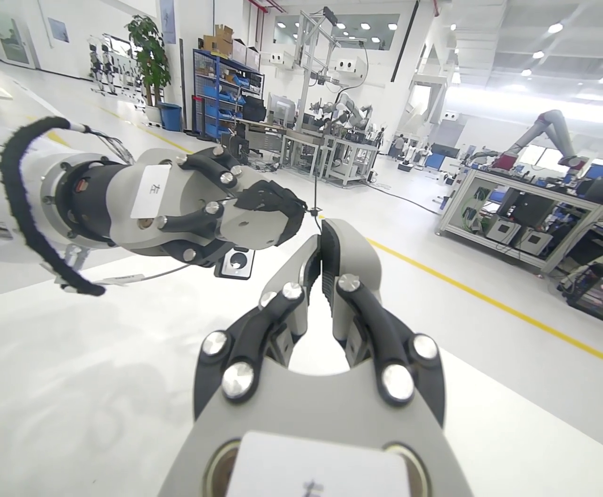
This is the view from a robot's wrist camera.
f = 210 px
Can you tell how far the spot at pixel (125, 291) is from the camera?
around 1.2 ft

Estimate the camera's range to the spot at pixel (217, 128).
around 14.2 ft

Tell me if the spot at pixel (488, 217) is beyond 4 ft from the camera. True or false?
true

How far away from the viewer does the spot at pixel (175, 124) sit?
around 14.5 ft

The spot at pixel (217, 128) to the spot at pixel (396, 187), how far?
around 13.4 ft

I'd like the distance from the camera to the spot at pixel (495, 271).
around 7.8 ft

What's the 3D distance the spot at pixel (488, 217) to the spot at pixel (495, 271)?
around 2.4 ft

